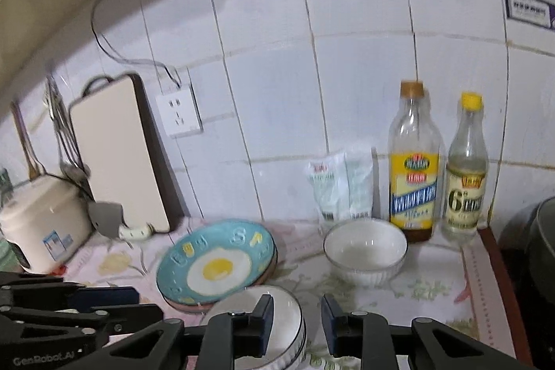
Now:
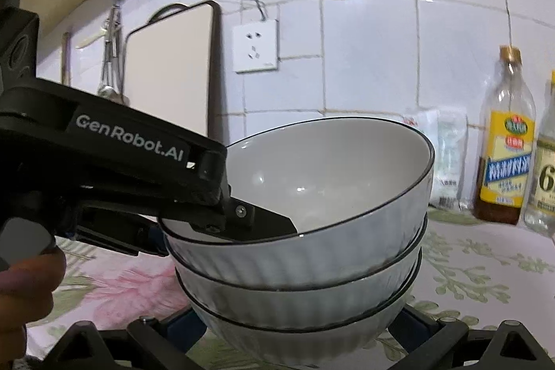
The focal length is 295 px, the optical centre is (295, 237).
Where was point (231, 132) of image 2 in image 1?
[180, 185]
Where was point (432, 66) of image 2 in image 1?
[336, 108]
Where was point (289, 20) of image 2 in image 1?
[201, 85]
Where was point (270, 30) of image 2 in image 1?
[187, 96]
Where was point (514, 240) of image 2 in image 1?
[420, 262]
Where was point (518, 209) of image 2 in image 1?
[428, 229]
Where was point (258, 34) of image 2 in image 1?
[178, 102]
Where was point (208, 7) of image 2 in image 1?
[130, 80]
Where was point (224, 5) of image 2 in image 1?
[143, 75]
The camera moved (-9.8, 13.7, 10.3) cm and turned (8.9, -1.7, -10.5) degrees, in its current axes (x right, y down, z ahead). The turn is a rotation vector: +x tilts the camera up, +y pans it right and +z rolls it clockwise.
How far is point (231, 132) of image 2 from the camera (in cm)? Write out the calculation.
Match in image 1: (180, 185)
Lens distortion: too large to triangulate
Estimated depth ≈ 52.6 cm
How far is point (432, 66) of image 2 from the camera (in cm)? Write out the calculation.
Match in image 1: (336, 108)
Lens distortion: too large to triangulate
Estimated depth ≈ 35.0 cm
